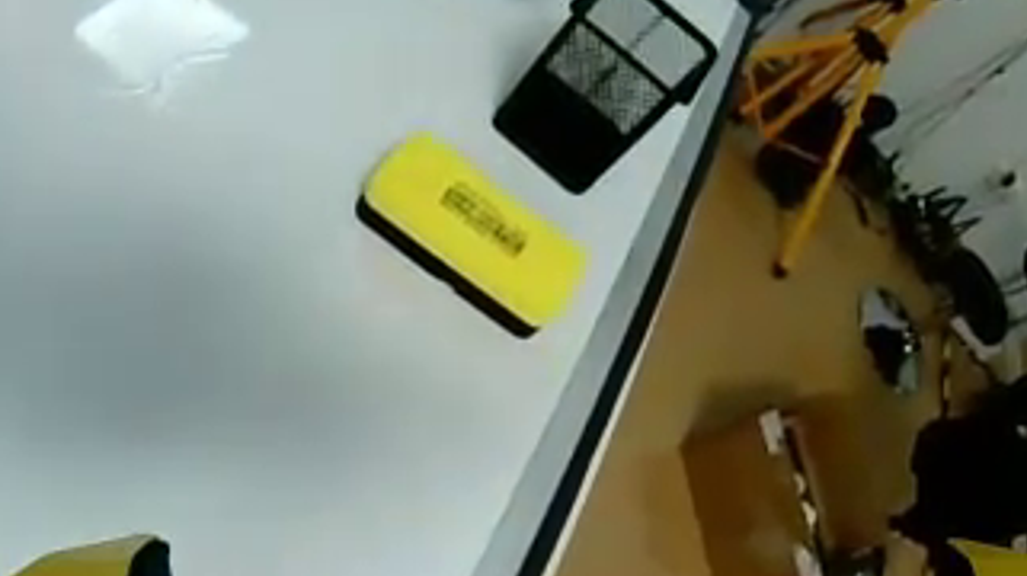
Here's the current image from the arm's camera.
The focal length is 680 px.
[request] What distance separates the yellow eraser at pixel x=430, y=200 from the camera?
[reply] I'd estimate 12.2 inches.
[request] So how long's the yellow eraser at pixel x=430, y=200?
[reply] I make the yellow eraser at pixel x=430, y=200 about 4.3 inches.
